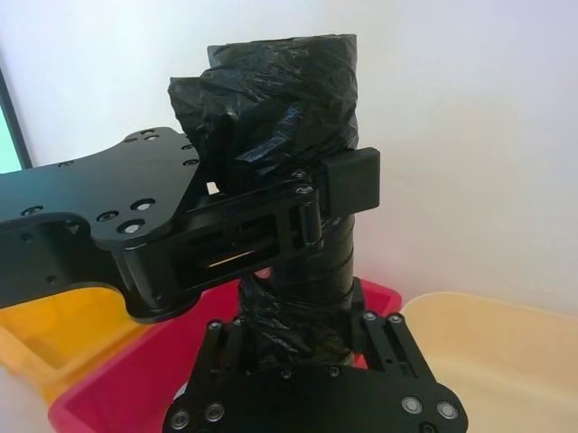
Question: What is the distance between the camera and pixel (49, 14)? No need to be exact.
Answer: 0.53 m

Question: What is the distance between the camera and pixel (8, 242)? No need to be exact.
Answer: 0.09 m

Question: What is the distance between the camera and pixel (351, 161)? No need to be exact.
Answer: 0.11 m

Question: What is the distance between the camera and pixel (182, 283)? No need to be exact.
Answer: 0.09 m

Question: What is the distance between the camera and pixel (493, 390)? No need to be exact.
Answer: 0.31 m

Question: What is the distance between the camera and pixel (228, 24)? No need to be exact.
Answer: 0.38 m

